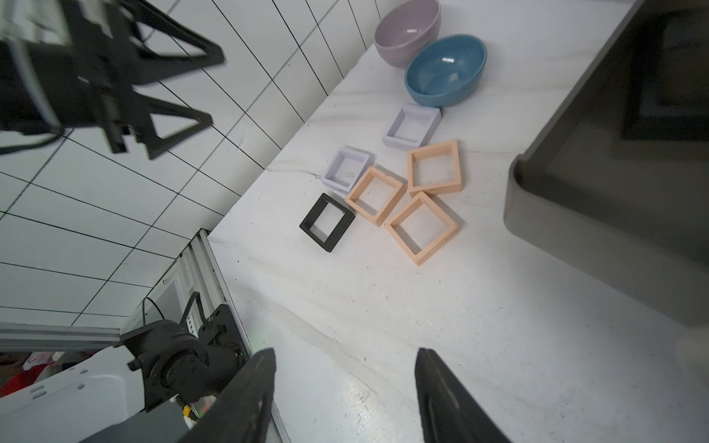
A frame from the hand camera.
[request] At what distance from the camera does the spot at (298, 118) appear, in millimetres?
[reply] 565 millimetres
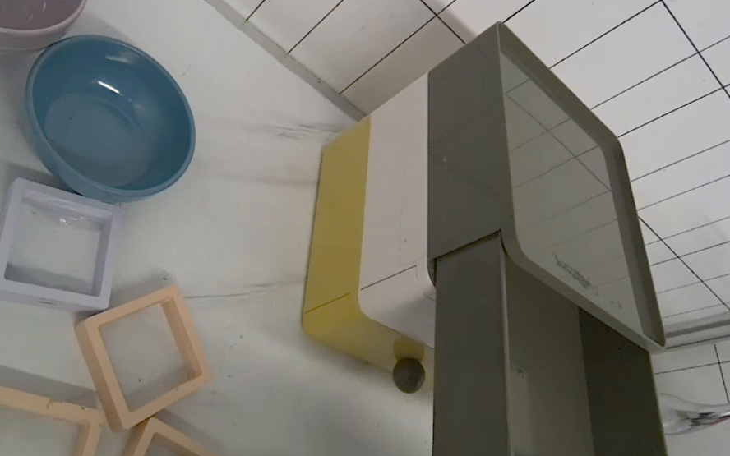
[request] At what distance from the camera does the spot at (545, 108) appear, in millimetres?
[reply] 455 millimetres
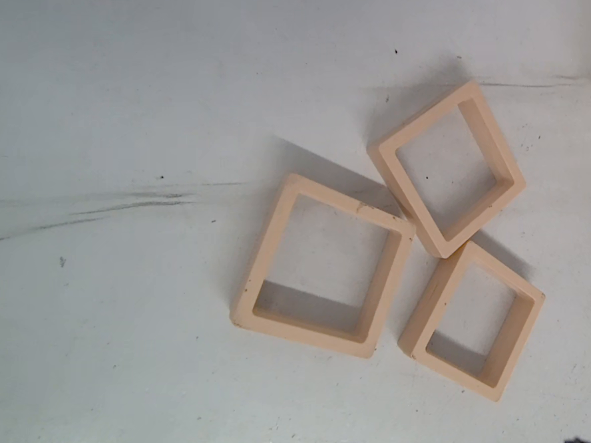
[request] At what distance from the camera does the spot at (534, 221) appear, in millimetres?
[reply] 269 millimetres
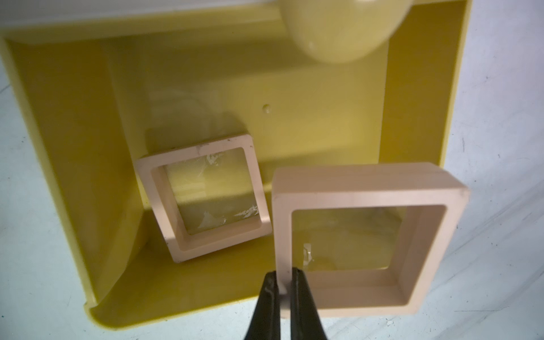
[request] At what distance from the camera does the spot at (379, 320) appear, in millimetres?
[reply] 219 millimetres
